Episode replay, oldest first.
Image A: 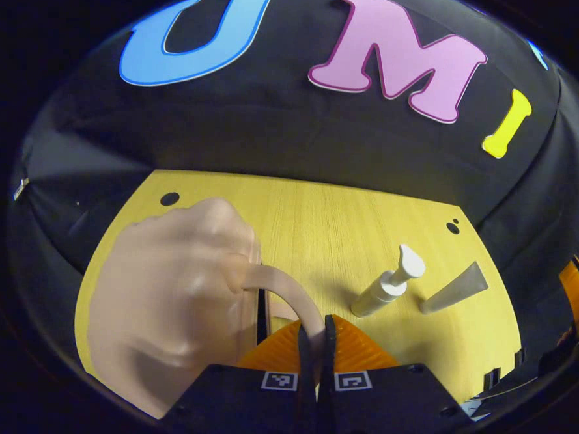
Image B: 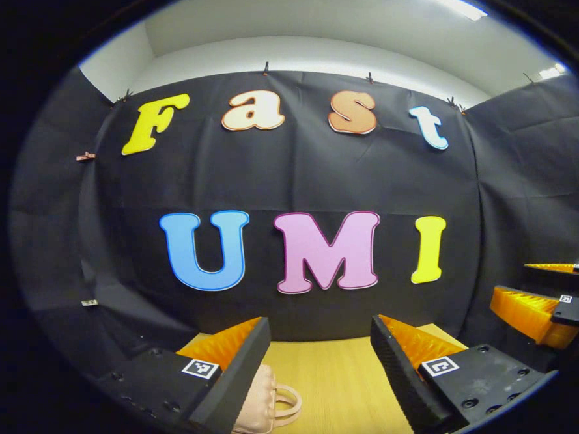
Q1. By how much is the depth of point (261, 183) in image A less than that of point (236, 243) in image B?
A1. 13.2 cm

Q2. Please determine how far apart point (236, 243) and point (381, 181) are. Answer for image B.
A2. 57.3 cm

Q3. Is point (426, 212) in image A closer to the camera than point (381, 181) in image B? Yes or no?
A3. yes

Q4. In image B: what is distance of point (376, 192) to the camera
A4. 70.6 cm

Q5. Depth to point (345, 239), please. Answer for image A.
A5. 45.9 cm

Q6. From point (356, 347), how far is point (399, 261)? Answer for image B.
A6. 44.4 cm

